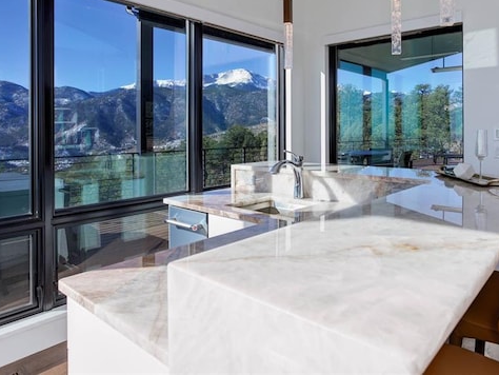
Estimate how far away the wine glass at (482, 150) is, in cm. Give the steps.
Endpoints: (481, 129), (481, 178)
Real span ≈ 25.5 cm
Apparent span = 178 − 129 = 49 px
Focal length ≈ 390 px
Depth = focal length × real span ÷ apparent span = 390 × 25.5 ÷ 49 = 203.0 cm
